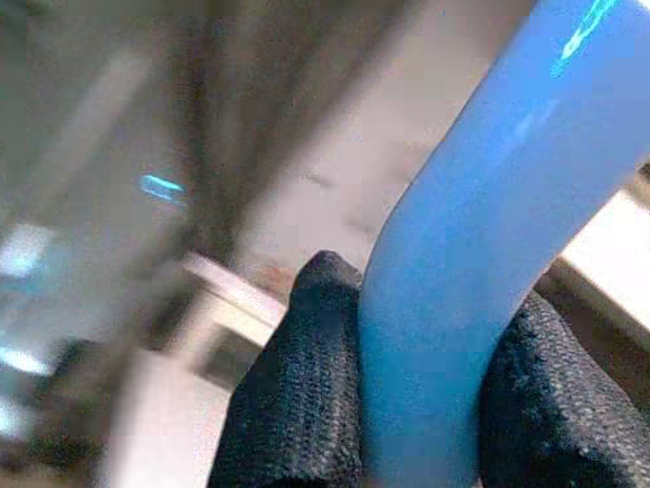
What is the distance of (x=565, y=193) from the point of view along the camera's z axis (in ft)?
0.209

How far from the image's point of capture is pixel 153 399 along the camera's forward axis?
32.70 inches

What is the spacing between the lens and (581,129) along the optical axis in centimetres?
6.2

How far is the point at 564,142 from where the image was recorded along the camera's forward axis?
0.205 feet

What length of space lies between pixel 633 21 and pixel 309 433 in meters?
0.059

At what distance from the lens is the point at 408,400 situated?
0.236 ft

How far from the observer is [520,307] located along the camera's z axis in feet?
0.234

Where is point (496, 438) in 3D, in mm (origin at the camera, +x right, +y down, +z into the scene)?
(21, 24, 64)

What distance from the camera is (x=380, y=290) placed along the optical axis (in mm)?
72

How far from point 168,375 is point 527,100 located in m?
0.898

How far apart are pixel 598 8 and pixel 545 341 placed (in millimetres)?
41

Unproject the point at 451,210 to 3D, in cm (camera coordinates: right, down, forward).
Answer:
(1.6, -0.4, 6.6)

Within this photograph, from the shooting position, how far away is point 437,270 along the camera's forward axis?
0.067 m

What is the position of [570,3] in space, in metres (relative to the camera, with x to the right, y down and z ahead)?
(0.030, -0.029, 0.062)

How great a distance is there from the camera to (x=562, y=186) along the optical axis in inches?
2.50

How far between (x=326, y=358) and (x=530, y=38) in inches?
1.87

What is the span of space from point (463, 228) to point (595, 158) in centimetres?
1.8
